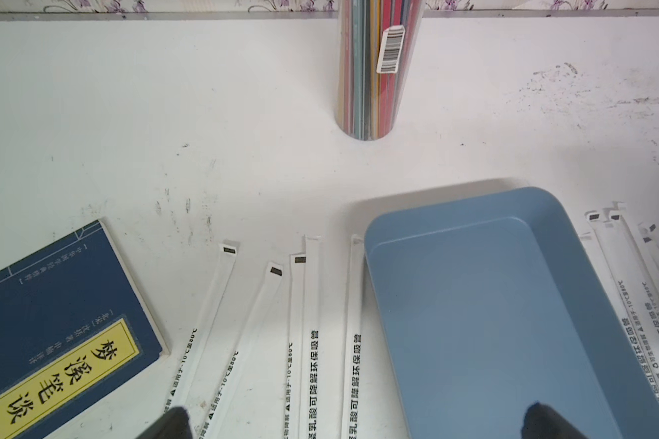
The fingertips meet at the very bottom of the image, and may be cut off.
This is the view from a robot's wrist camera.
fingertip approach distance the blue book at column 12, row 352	11 cm
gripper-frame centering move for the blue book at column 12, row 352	left by 25 cm, down by 9 cm
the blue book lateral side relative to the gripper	left
